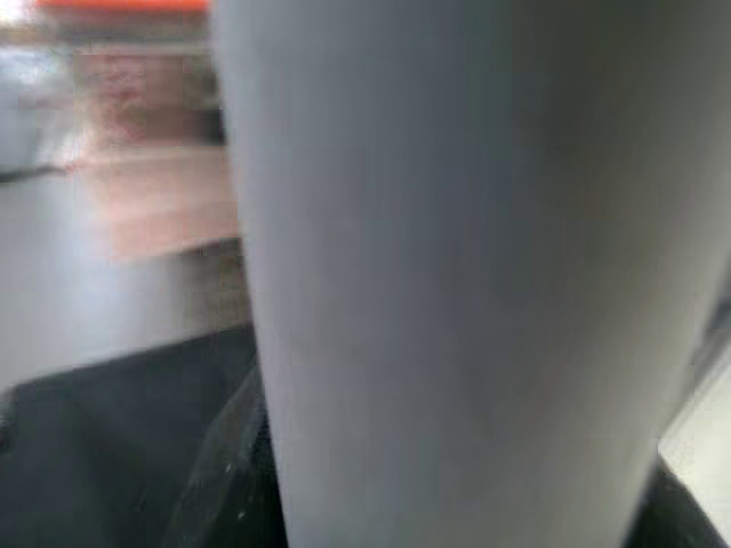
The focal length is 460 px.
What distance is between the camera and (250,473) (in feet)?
0.204

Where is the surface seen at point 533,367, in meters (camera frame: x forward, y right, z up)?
(0.050, 0.018, -0.011)

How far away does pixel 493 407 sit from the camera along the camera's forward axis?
0.052m

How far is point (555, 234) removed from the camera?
4.4 cm

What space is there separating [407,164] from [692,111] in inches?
0.99

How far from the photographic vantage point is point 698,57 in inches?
1.53

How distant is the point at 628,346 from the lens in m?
0.050

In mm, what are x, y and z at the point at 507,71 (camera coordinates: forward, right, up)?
(38, 12, 16)

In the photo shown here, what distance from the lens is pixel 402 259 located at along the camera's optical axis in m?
0.045

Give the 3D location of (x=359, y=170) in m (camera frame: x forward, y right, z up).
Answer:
(0.043, -0.001, 0.009)

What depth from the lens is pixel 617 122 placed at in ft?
0.131

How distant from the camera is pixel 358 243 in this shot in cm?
4.6

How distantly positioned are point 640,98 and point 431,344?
29 mm

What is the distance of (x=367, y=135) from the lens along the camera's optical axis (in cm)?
4.1

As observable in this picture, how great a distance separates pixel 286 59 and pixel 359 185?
13 mm

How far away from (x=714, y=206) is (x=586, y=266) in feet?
0.044
